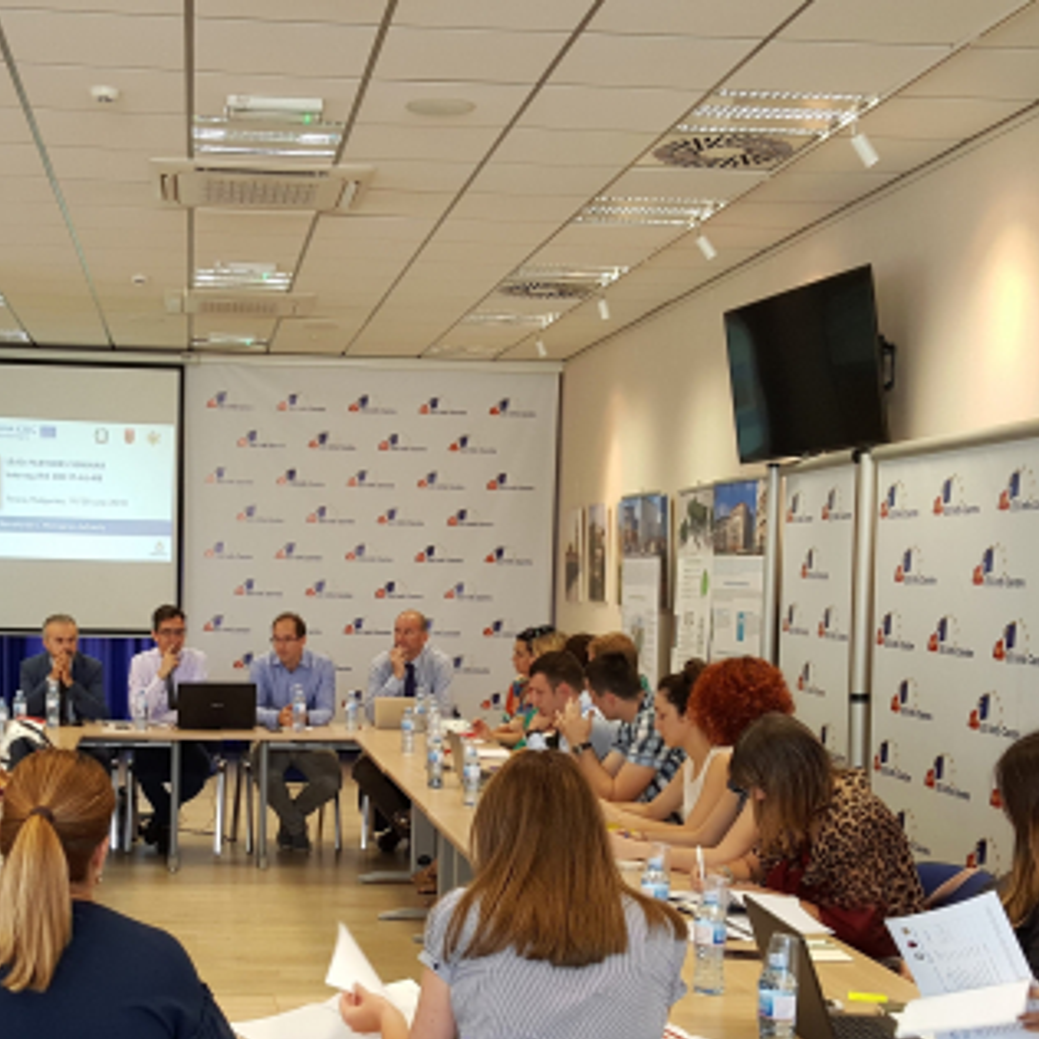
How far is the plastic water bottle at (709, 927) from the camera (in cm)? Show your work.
Opposite edges: (713, 874), (706, 994)
Real size ≈ 24.9 cm
Size in the image = √((713 − 706)² + (994 − 874)²) = 120 px
Focal length ≈ 1570 px
Depth = focal length × real size ÷ size in the image = 1570 × 24.9 ÷ 120 = 325.8 cm
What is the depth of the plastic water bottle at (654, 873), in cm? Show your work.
Opposite edges: (657, 844), (657, 900)
Real size ≈ 13.6 cm
Size in the image = 900 − 844 = 56 px
Depth = focal length × real size ÷ size in the image = 1570 × 13.6 ÷ 56 = 381.3 cm
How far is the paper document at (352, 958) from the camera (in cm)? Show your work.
Opposite edges: (342, 921), (342, 990)
Real size ≈ 12.9 cm
Size in the image = 990 − 921 = 69 px
Depth = focal length × real size ÷ size in the image = 1570 × 12.9 ÷ 69 = 293.5 cm
